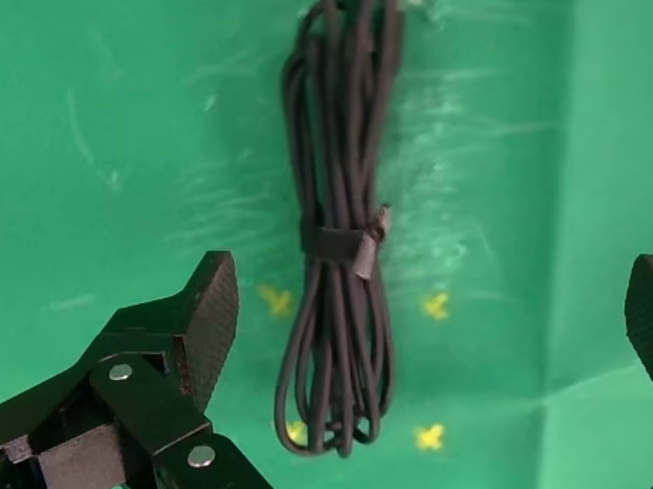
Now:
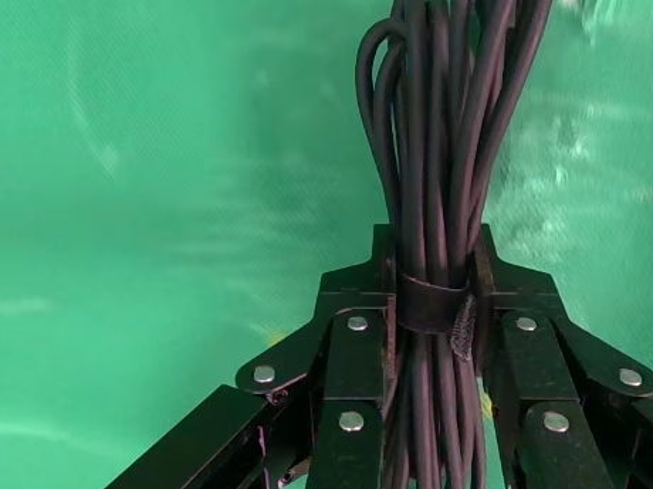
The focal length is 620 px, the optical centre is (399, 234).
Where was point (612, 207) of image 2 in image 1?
[482, 143]
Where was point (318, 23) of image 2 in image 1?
[242, 53]
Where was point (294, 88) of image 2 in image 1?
[235, 103]
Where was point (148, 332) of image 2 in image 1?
hidden
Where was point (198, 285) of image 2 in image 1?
hidden
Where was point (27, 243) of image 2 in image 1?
[67, 253]
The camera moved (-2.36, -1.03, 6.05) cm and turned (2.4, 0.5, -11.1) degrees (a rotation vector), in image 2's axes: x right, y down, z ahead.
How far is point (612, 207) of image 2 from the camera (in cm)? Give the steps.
In image 1: (482, 143)
Lens distortion: small
Without the rotation = (482, 143) rotated by (-2.4, -0.5, 11.1) degrees = (490, 186)
Disparity in x = 490 - 612 = -122 px
Pixels from centre = 490 - 399 = 91 px
Depth = (focal length × move right - pixels from centre × move ahead) / disparity = (620 × (-2.36) - 91 × 6.05) / (-122) = (-1463.2 - 550.55) / (-122) = -2013.75 / (-122) = 16.5 cm
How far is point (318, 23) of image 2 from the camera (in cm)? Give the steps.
In image 1: (242, 53)
Lens distortion: small
Without the rotation = (242, 53) rotated by (-2.4, -0.5, 11.1) degrees = (273, 53)
Disparity in x = 273 - 318 = -45 px
Pixels from centre = 273 - 399 = -126 px
Depth = (focal length × move right - pixels from centre × move ahead) / disparity = (620 × (-2.36) - (-126) × 6.05) / (-45) = (-1463.2 - (-762.3)) / (-45) = -700.9 / (-45) = 15.6 cm
